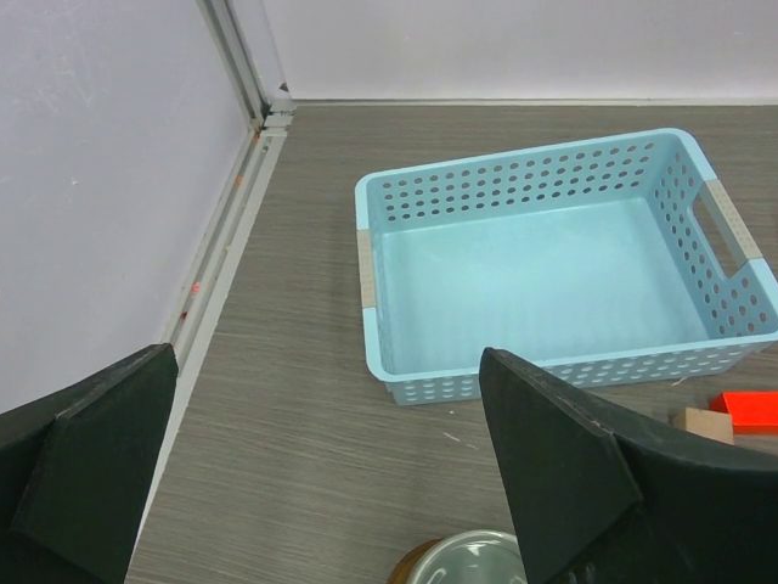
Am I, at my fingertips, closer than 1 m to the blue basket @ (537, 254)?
yes
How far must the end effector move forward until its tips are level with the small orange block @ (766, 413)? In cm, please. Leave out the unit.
9.4
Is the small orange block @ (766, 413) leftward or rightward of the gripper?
right
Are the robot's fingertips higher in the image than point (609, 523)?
yes
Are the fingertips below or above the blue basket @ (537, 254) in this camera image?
below
